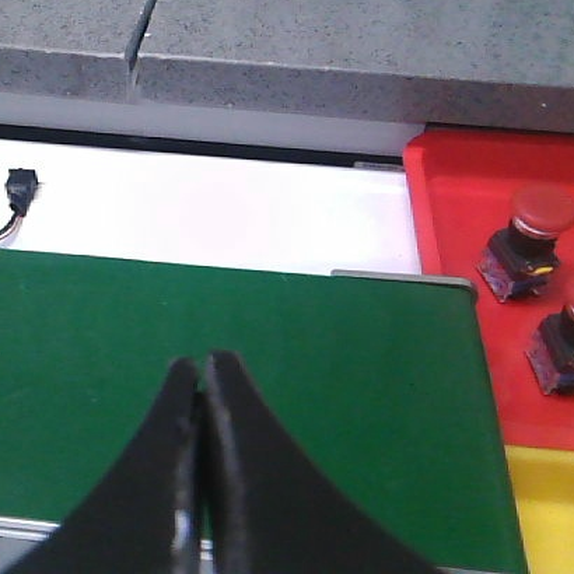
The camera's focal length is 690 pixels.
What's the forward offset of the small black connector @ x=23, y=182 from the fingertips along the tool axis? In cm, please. 39.5 cm in the pointing direction.
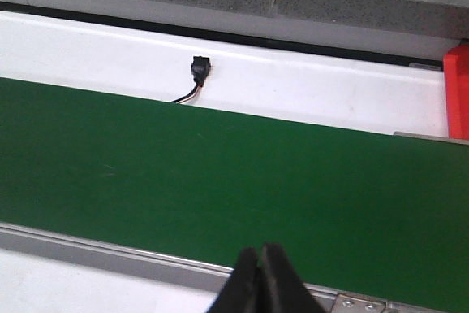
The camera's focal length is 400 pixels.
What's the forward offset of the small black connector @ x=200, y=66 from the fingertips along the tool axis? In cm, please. 40.9 cm in the pointing direction.
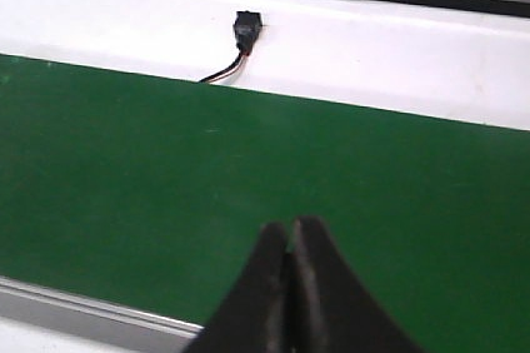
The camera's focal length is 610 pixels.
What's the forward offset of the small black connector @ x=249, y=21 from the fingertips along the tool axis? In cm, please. 39.9 cm in the pointing direction.
